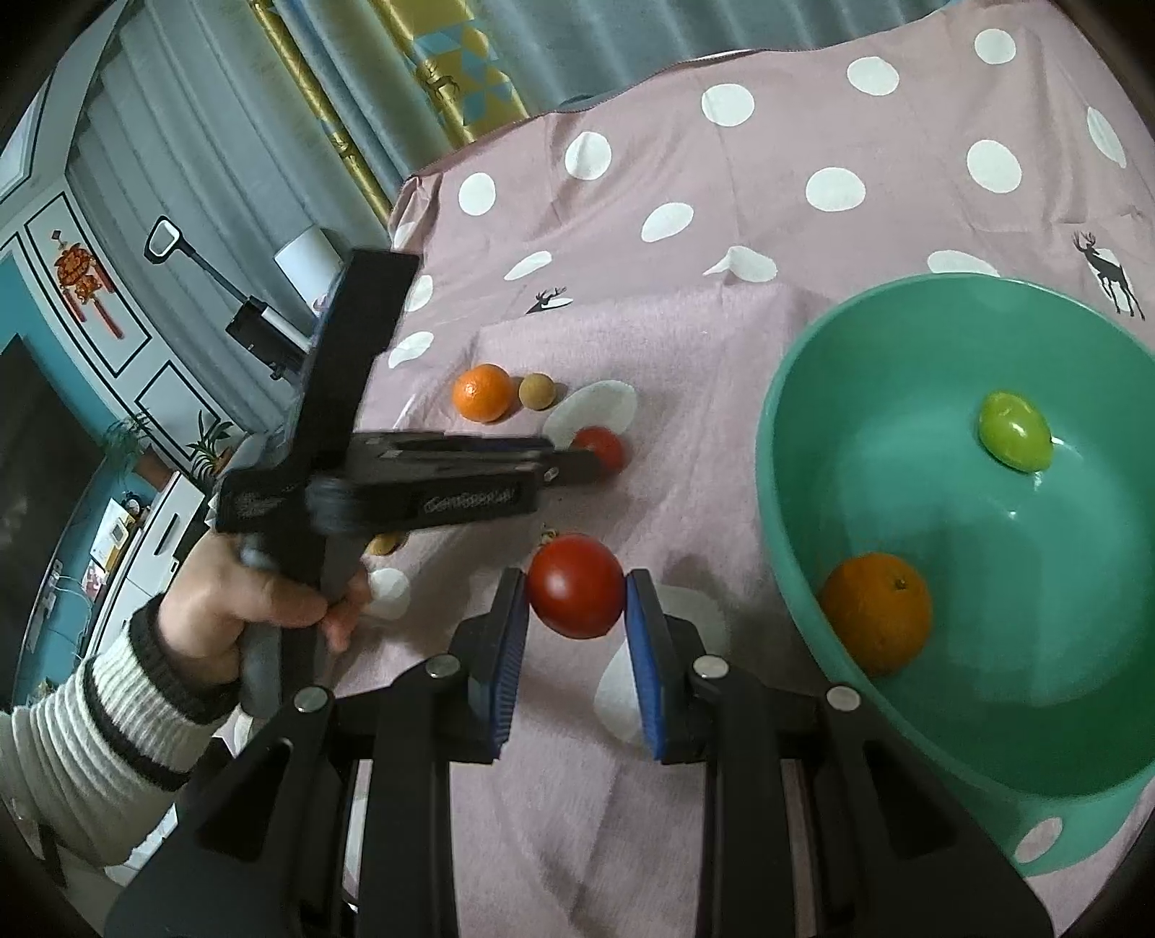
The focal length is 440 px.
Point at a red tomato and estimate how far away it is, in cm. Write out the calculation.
Location: (575, 584)
Edge pixels: (576, 534), (576, 638)
Apparent size = 638 - 534 = 104 px
Actual size: about 2.8 cm
Depth = focal length * actual size / apparent size = 440 * 2.8 / 104 = 11.8 cm
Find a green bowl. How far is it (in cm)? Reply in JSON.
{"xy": [856, 464], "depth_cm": 17.2}
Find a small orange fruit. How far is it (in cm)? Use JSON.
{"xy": [875, 600], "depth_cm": 10.9}
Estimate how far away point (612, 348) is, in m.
0.320
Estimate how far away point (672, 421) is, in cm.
25.4
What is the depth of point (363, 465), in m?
0.142
